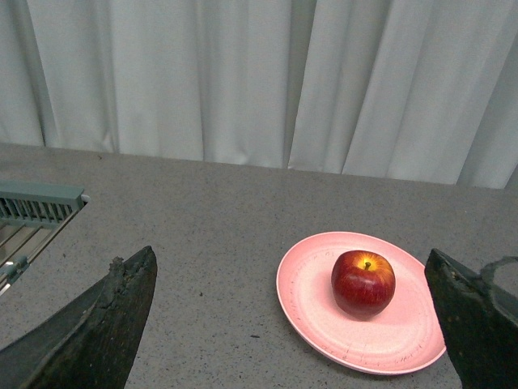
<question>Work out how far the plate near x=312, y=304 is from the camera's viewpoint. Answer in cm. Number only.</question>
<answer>43.3</answer>
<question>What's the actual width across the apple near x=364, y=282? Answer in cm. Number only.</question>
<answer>7.5</answer>
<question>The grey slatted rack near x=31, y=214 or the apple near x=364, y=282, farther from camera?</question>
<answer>grey slatted rack</answer>
